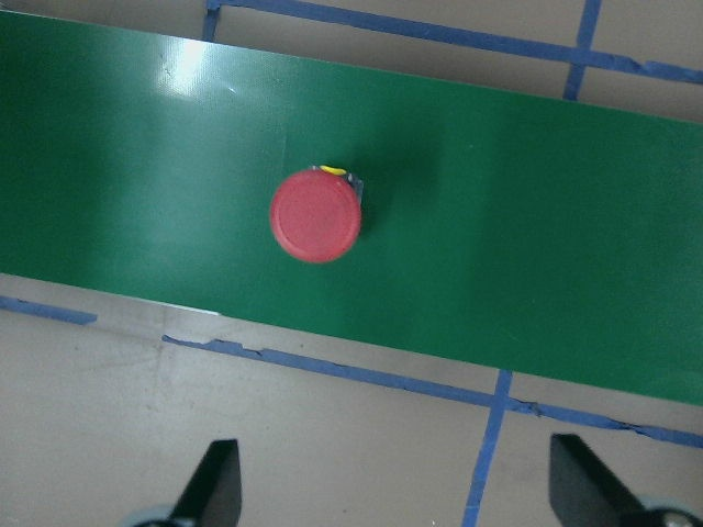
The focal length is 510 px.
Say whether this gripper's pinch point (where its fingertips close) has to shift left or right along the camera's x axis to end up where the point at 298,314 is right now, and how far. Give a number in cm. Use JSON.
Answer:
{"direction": "left", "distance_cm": 4.4}

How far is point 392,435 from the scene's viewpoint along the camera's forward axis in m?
0.379

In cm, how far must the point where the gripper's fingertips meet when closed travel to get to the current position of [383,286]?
13.7

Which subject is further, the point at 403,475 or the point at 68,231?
the point at 403,475

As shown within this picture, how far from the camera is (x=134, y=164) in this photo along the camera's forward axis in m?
0.291

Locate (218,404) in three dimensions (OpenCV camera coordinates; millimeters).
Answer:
(-102, 106, 385)

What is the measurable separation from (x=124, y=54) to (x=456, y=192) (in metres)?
0.199

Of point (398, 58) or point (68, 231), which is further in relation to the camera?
point (398, 58)

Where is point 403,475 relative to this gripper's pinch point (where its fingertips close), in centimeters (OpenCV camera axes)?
(2.6, 10.2, 22.3)

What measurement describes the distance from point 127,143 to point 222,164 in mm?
56

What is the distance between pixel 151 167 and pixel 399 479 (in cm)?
28.0

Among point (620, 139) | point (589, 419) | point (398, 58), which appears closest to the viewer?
point (620, 139)

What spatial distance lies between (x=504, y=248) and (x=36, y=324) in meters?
0.343

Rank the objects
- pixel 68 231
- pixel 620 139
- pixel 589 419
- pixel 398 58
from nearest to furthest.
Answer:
pixel 620 139 < pixel 68 231 < pixel 398 58 < pixel 589 419

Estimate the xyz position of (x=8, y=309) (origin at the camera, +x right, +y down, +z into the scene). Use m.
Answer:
(-0.262, 0.035, 0.385)

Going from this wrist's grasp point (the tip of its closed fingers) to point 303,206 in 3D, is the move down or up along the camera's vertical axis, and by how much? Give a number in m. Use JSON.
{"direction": "up", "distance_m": 0.080}

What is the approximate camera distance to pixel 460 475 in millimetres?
380

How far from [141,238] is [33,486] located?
0.260 metres

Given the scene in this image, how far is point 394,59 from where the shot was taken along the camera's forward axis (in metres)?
0.338

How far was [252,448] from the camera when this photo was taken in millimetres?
389

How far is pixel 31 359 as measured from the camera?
1.279 ft

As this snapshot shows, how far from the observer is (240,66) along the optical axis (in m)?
0.279

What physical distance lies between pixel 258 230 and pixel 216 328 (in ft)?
0.387

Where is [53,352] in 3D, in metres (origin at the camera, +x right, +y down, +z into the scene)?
(-0.229, 0.068, 0.388)

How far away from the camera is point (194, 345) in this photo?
14.93 inches

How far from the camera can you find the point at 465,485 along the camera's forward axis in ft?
1.250

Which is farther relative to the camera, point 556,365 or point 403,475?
point 403,475
